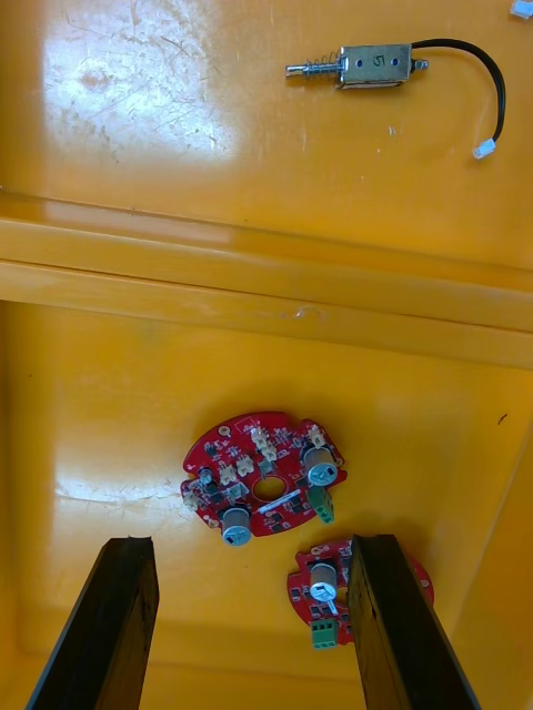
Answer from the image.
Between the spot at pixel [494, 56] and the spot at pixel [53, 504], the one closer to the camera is the spot at pixel [494, 56].
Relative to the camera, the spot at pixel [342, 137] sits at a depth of 20.6 cm.
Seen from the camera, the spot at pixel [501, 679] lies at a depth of 25.5 cm.
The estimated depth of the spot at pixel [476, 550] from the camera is 28.0 cm.
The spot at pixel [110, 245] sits 15.7 cm from the camera.
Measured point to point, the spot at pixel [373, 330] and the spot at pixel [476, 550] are 20.4 cm apart.
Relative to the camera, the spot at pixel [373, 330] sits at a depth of 16.7 cm.
